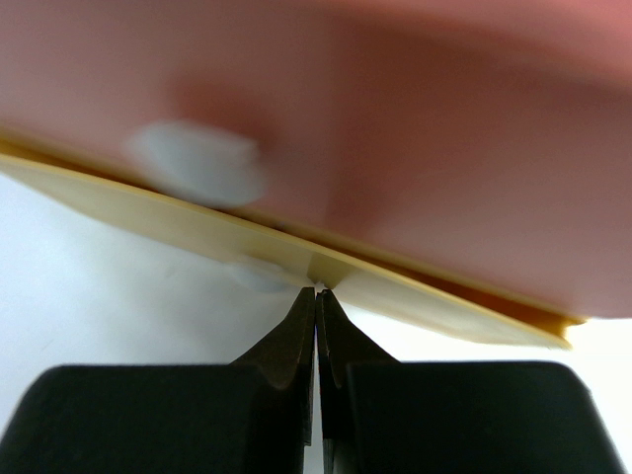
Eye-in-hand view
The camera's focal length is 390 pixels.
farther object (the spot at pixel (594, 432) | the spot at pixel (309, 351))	the spot at pixel (309, 351)
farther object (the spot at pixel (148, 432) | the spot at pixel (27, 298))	the spot at pixel (27, 298)
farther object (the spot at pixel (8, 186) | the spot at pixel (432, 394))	the spot at pixel (8, 186)
